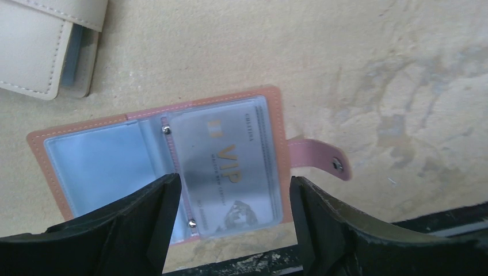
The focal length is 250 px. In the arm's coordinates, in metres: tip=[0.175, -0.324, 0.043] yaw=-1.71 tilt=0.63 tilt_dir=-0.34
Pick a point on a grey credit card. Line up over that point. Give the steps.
Grey credit card: pixel (221, 134)
Spot straight below the gripper: (232, 169)
Gap right in the picture ≈ -0.006 m
Gap up in the picture ≈ 0.024 m
Picture right, in the arm's axes = (cos(yaw), sin(yaw)) = (cos(-1.71), sin(-1.71)) = (-0.139, -0.990)
Picture up, in the arm's axes = (-sin(yaw), cos(yaw)) = (0.990, -0.139)
Move = gap right · picture right + gap up · picture up = -0.006 · (-0.139, -0.990) + 0.024 · (0.990, -0.139) = (0.025, 0.003) m
New position = tip + move = (0.175, -0.324) + (0.025, 0.003) = (0.200, -0.321) m
Distance to move = √(0.025² + 0.003²) = 0.025 m
Lined up to begin with (within 0.02 m)? 0.025 ≥ 0.02, so no
